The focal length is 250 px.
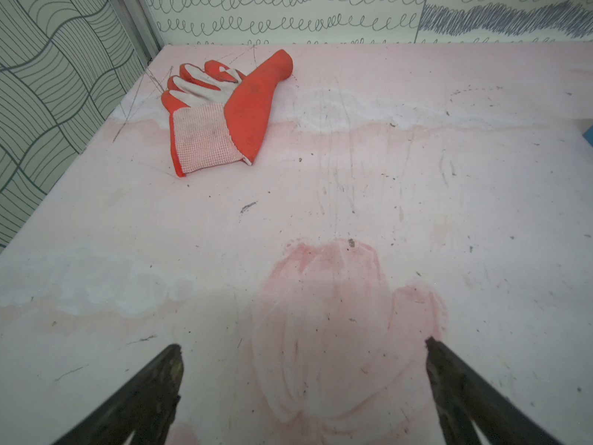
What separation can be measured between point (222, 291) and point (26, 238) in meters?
0.162

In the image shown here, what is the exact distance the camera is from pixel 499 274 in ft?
0.492

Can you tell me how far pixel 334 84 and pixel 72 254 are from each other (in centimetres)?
27.5

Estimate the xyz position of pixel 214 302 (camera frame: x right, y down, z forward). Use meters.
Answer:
(-0.050, 0.046, 0.157)

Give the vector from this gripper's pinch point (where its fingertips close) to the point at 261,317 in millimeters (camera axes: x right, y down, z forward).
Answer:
(-24, 4, 54)

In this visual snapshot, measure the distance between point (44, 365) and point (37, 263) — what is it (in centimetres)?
7.2

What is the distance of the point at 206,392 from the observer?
13.3 cm

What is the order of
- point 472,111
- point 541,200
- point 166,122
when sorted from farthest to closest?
point 166,122 → point 472,111 → point 541,200

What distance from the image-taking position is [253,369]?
0.136 metres

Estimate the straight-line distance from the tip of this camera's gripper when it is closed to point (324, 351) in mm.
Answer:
46

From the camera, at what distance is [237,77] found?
0.889 ft

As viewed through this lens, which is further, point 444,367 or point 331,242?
point 331,242

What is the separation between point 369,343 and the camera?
138 millimetres

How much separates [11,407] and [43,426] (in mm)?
23

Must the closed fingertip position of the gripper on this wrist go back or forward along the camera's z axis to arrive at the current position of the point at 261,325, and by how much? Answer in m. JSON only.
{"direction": "forward", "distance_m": 0.051}

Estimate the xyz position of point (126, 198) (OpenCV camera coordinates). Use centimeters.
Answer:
(-13.8, -1.9, 20.8)

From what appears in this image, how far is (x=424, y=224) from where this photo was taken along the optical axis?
0.173 metres

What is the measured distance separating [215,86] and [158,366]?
245 mm

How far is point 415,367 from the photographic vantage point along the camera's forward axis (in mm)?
130

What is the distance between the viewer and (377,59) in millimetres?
294

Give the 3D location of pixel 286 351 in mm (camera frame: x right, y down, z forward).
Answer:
(-5, 66, 139)

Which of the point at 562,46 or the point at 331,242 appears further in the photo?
the point at 562,46

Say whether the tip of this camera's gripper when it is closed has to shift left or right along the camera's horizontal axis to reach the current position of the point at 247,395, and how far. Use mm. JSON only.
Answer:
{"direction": "left", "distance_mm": 29}

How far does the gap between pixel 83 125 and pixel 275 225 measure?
0.952 ft

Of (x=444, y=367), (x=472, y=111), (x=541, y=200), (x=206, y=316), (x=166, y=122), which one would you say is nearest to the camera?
(x=444, y=367)

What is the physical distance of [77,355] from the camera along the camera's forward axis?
148 millimetres
